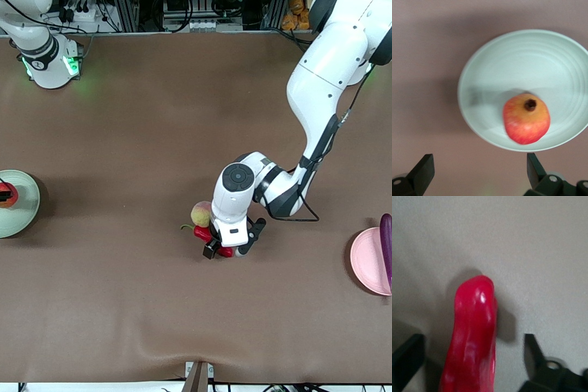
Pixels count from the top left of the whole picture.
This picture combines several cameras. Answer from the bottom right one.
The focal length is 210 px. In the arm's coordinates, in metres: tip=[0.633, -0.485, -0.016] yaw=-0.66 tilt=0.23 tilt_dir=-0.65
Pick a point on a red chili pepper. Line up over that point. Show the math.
Red chili pepper: pixel (471, 337)
Going straight down, the gripper lands at: (474, 348)
Offset right in the image ≈ -0.007 m
Offset up in the image ≈ 0.025 m
Image right, in the arm's axes = (cos(yaw), sin(yaw)) = (cos(-0.66), sin(-0.66)) = (0.790, -0.613)
Image up, in the arm's axes = (-sin(yaw), cos(yaw)) = (0.613, 0.790)
Move = offset right × image right + offset up × image up = -0.007 × (0.790, -0.613) + 0.025 × (0.613, 0.790) = (0.010, 0.024) m
Goal = tip + move = (0.633, -0.485) + (0.010, 0.024) = (0.643, -0.461) m
Distance to move = √(0.010² + 0.024²) = 0.026 m
Lined up before the move (within 0.02 m)? 0.026 ≥ 0.02, so no
